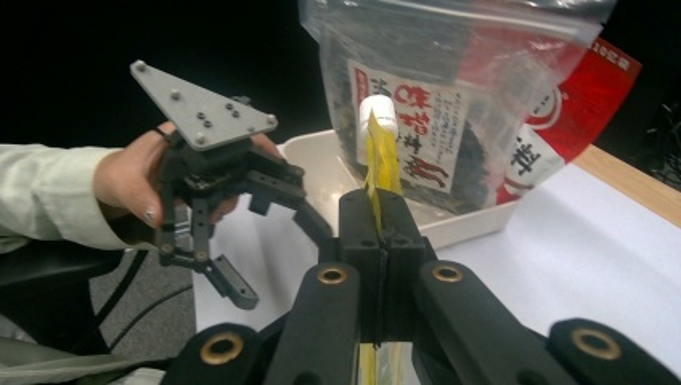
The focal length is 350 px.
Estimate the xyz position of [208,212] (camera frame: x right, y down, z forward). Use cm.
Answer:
(-9.5, 1.4, 25.0)

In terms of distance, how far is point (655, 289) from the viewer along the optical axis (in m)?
0.320

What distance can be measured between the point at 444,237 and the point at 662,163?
1717 millimetres

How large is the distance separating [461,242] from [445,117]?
0.523 feet

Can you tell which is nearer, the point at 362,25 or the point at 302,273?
the point at 362,25

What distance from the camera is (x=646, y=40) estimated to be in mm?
1228

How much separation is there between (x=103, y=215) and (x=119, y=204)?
0.111 feet

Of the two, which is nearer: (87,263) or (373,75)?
(373,75)

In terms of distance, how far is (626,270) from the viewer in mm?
337

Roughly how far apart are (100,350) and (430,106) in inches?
19.50

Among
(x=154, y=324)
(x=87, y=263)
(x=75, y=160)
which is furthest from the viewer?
(x=154, y=324)

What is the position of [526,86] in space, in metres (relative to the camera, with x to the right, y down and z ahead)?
(0.118, -0.068, 0.221)

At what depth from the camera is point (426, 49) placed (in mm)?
230

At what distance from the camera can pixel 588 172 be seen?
477 mm

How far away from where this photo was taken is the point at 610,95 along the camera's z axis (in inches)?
9.89

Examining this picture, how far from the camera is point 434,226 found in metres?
0.330

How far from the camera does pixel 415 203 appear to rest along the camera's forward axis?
38.1cm

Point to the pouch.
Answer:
(383,164)
